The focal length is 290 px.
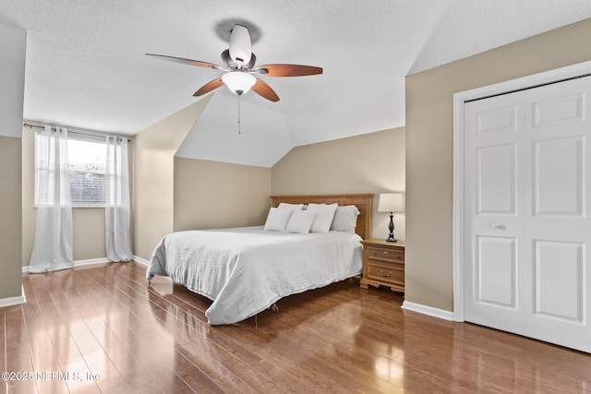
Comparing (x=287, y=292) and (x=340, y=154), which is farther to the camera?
(x=340, y=154)

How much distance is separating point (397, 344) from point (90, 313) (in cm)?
279

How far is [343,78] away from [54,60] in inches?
112

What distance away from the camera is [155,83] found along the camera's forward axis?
3301 mm

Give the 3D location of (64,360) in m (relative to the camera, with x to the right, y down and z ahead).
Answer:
(-1.56, 1.10, 1.96)

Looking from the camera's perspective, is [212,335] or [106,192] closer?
[212,335]

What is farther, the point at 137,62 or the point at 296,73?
the point at 137,62

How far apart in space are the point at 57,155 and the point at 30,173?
0.47 metres

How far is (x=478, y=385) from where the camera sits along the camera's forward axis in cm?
170

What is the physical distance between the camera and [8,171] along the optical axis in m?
3.02

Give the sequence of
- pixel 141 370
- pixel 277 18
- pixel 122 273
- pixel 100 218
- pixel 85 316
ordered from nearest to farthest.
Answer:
pixel 141 370, pixel 277 18, pixel 85 316, pixel 122 273, pixel 100 218

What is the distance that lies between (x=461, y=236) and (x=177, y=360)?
8.14ft

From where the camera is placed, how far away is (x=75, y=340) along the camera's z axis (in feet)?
7.39

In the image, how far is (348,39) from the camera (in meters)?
2.48

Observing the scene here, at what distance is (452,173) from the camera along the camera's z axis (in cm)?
264

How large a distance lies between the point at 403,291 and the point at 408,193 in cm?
118

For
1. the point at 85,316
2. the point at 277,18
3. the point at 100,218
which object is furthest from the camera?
the point at 100,218

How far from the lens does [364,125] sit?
423cm

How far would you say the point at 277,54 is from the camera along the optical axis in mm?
2717

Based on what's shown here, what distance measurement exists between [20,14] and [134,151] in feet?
12.0

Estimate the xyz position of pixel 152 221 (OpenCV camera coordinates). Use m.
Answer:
(-2.42, 0.42, 4.94)

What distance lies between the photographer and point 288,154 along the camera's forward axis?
5562 millimetres

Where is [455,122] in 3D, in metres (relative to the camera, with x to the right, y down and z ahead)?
(1.45, -0.68, 2.63)
